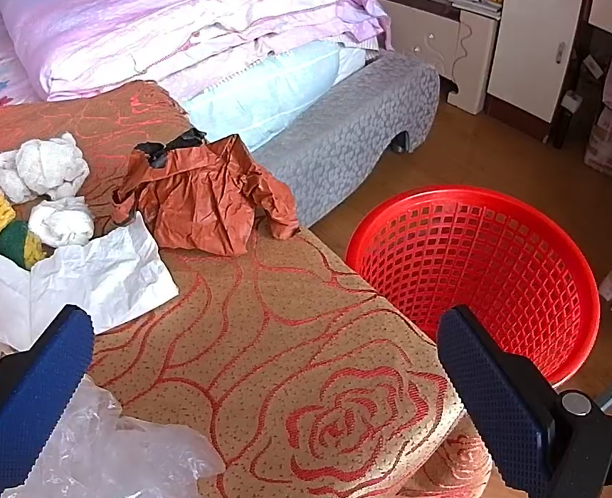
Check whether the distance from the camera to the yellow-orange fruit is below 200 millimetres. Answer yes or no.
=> Not in frame.
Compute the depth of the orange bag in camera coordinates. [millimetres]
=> 237 millimetres.
